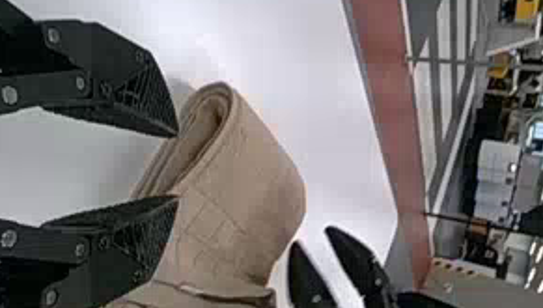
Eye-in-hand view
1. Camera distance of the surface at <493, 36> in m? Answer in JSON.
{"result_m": 6.706}
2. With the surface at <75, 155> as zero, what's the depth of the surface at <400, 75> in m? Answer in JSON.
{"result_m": 3.150}
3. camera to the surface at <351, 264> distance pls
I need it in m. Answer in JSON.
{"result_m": 0.399}
